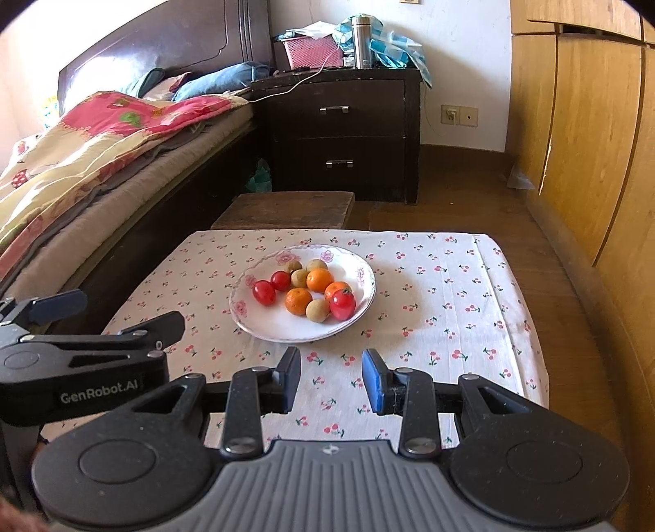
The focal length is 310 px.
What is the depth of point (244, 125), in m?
0.905
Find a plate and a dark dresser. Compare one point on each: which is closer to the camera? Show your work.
Plate: pixel (274, 324), depth ≈ 37.0 cm
Dark dresser: pixel (346, 130), depth ≈ 92.3 cm
Comparison: 37.0 < 92.3
Closer to the camera: plate
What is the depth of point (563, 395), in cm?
48.5
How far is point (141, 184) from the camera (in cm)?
48.9
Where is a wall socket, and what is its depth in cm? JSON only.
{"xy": [453, 115], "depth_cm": 113.5}
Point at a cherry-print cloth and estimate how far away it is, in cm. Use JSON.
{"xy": [449, 313], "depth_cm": 35.6}
